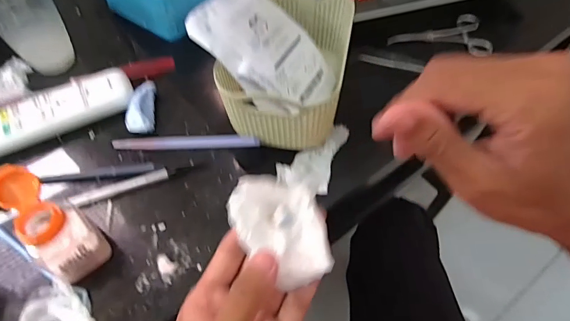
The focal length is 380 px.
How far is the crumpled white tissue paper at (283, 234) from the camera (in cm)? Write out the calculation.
Edges: (253, 175), (305, 285)
Actual size: about 7.4 cm
Apparent size = sqrt((305 - 253)^2 + (285 - 175)^2) = 122 px
Distance = focal length * actual size / apparent size = 380 * 7.4 / 122 = 23.0 cm
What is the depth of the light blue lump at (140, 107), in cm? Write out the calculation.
Edges: (145, 80), (143, 134)
Actual size: about 5.4 cm
Apparent size = sqrt((145 - 143)^2 + (134 - 80)^2) = 54 px
Distance = focal length * actual size / apparent size = 380 * 5.4 / 54 = 38.0 cm
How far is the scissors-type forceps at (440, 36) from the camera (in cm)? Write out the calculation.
Edges: (388, 38), (493, 50)
Actual size: about 13.2 cm
Apparent size = sqrt((493 - 388)^2 + (50 - 38)^2) = 106 px
Distance = focal length * actual size / apparent size = 380 * 13.2 / 106 = 47.3 cm
